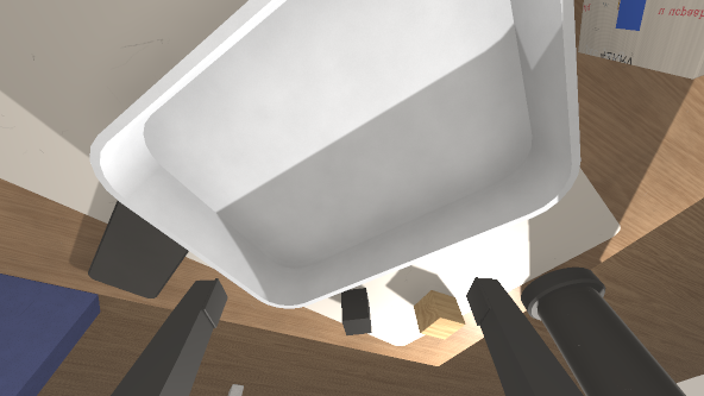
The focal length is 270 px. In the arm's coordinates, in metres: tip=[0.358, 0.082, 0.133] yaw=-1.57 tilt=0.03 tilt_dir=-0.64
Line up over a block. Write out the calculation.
Block: at (356, 312)
Going straight down, the gripper lands at: (344, 146)
Gap right in the image ≈ 0.011 m
Gap up in the image ≈ -0.192 m
Image right, in the arm's axes = (cos(yaw), sin(yaw)) = (cos(-1.57), sin(-1.57)) = (0.001, -1.000)
Image up, in the arm's axes = (-sin(yaw), cos(yaw)) = (1.000, 0.001)
Move = gap right * image right + gap up * image up = 0.011 * (0.001, -1.000) + (-0.192) * (1.000, 0.001) = (-0.192, -0.011) m
New position = tip + move = (0.358, 0.082) + (-0.192, -0.011) = (0.166, 0.071) m
Distance to move = sqrt((-0.192)^2 + (-0.011)^2) = 0.192 m
Lined up before moving (within 0.02 m)? 0.192 >= 0.02, so no
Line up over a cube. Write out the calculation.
Cube: at (438, 315)
Going straight down, the gripper lands at: (344, 146)
Gap right in the image ≈ 0.109 m
Gap up in the image ≈ -0.197 m
Image right, in the arm's axes = (cos(yaw), sin(yaw)) = (cos(-1.57), sin(-1.57)) = (0.001, -1.000)
Image up, in the arm's axes = (-sin(yaw), cos(yaw)) = (1.000, 0.001)
Move = gap right * image right + gap up * image up = 0.109 * (0.001, -1.000) + (-0.197) * (1.000, 0.001) = (-0.197, -0.109) m
New position = tip + move = (0.358, 0.082) + (-0.197, -0.109) = (0.161, -0.027) m
Distance to move = sqrt((-0.197)^2 + (-0.109)^2) = 0.225 m
Lined up before moving (within 0.02 m)? 0.225 >= 0.02, so no
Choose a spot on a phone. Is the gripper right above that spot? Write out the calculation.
Phone: at (134, 255)
Going straight down, the gripper lands at: (344, 146)
Gap right in the image ≈ -0.221 m
Gap up in the image ≈ -0.115 m
Image right, in the arm's axes = (cos(yaw), sin(yaw)) = (cos(-1.57), sin(-1.57)) = (0.001, -1.000)
Image up, in the arm's axes = (-sin(yaw), cos(yaw)) = (1.000, 0.001)
Move = gap right * image right + gap up * image up = -0.221 * (0.001, -1.000) + (-0.115) * (1.000, 0.001) = (-0.115, 0.221) m
New position = tip + move = (0.358, 0.082) + (-0.115, 0.221) = (0.243, 0.303) m
Distance to move = sqrt((-0.115)^2 + 0.221^2) = 0.249 m
Lined up (within 0.02 m)? 0.249 >= 0.02, so no
